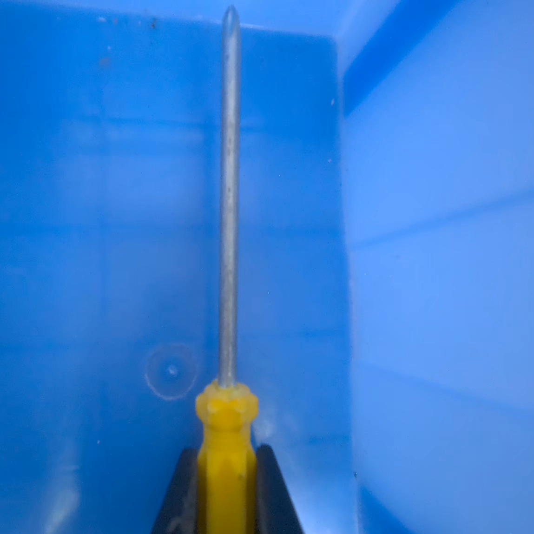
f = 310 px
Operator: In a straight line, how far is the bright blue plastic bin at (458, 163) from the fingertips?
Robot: 9.7 centimeters
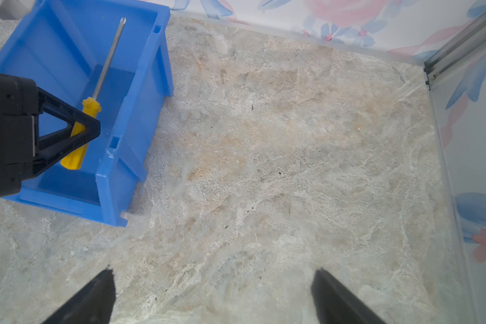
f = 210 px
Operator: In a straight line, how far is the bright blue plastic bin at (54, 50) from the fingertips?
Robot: 32.8 centimeters
